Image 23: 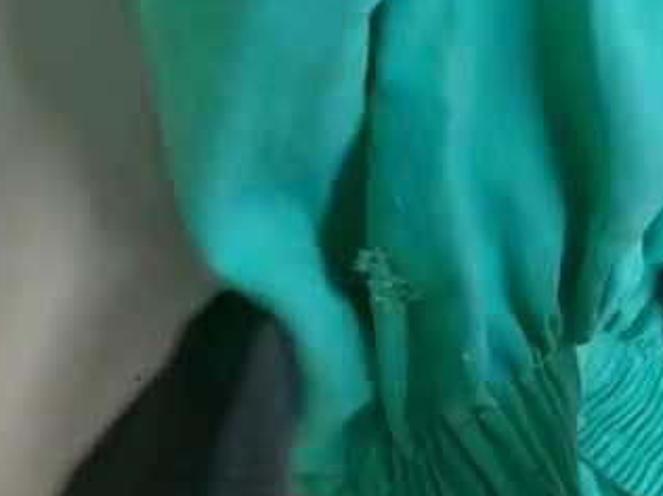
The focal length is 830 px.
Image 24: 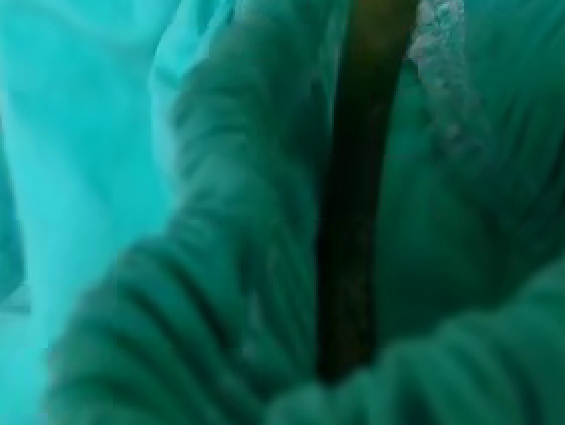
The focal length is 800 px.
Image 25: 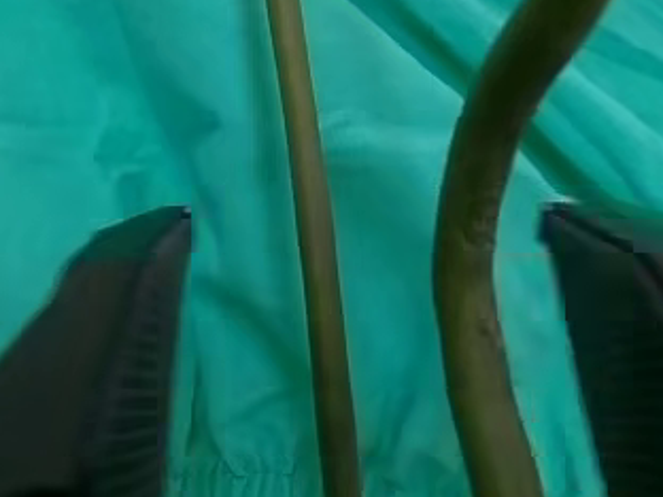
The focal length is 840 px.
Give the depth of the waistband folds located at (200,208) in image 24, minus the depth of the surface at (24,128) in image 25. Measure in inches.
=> -1.9 in.
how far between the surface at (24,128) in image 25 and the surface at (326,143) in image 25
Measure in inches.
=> ~2.0 in.
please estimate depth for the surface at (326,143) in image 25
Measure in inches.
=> ~5.4 in.
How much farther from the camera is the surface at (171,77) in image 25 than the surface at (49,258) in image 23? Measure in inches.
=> 1.9 in.
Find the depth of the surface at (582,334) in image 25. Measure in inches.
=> ~3.6 in.
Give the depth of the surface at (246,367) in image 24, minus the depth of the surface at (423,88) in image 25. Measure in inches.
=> -2.6 in.
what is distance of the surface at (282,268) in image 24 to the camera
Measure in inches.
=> ~3.4 in.
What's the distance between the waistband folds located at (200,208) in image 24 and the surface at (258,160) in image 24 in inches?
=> ~0.4 in.
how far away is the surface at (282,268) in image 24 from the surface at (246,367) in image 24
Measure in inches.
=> ~0.5 in.
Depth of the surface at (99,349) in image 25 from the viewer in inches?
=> ~2.8 in.
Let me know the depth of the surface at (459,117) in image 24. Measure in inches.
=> ~4.0 in.
